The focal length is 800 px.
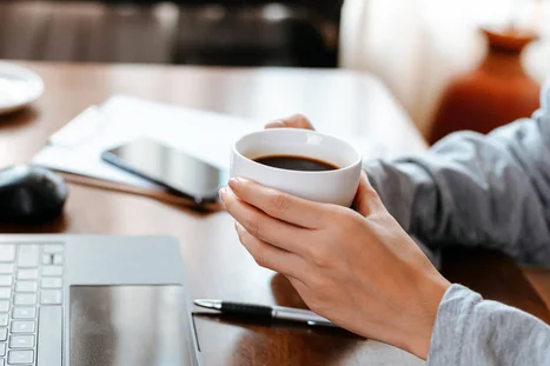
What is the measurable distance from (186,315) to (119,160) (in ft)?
0.93

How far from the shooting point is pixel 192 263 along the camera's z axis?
0.72m

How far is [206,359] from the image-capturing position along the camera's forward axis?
59cm

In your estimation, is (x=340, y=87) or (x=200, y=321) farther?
(x=340, y=87)

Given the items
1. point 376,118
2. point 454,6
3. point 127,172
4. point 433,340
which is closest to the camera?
point 433,340

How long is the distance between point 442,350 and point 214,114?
1.80ft

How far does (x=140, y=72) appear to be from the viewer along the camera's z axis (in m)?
1.15

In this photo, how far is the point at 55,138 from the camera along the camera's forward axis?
2.94ft

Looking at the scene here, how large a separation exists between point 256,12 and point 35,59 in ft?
1.80

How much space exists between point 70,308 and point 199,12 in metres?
1.40

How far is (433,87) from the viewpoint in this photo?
6.65ft

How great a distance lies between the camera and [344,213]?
563 mm

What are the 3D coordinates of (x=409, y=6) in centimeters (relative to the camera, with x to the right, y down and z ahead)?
(34, -45, 204)

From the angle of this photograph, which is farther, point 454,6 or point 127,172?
point 454,6

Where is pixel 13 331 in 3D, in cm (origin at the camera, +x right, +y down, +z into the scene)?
(-19, 11, 58)

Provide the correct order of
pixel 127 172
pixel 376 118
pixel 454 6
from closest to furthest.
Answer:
1. pixel 127 172
2. pixel 376 118
3. pixel 454 6

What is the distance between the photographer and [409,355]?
62 cm

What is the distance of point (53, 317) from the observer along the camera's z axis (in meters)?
0.60

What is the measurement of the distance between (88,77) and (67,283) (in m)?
0.52

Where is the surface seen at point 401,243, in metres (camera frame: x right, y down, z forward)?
(0.09, 0.04, 0.59)

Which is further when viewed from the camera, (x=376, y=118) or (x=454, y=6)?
(x=454, y=6)

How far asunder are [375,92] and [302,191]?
61 cm

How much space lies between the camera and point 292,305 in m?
0.67
